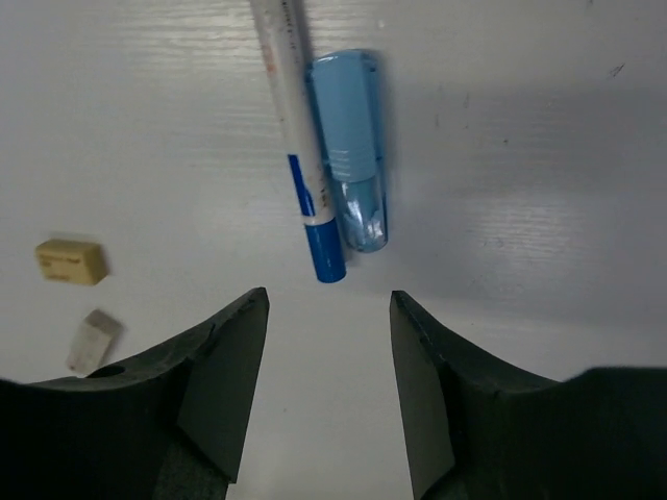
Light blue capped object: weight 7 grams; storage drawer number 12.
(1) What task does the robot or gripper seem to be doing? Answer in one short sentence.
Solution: It seems to be getting ready to pick up one of the items on the table.
(2) If I'm looking through this camera, how far away is the table @ (x=542, y=260)? Reply in plain English.
Solution: It's 184 mm away.
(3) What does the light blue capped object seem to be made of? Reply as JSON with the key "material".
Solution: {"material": "plastic"}
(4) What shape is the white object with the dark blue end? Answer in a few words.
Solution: Long, thin cylinder
(5) Between the point at (x=507, y=27) and the point at (x=592, y=353), which is further from where the shot was taken? Reply in plain English.
Solution: The point at (x=592, y=353).
(6) Tell me the distance between the camera and the point at (x=463, y=71). Reply in plain English.
Solution: The camera is 153 mm from the point at (x=463, y=71).
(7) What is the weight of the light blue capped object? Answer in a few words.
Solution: 7 grams
(8) Where along the depth axis is the white-and-blue pen @ (x=294, y=135), counting from the camera? Reply in plain English.
Solution: 164 mm from the camera.
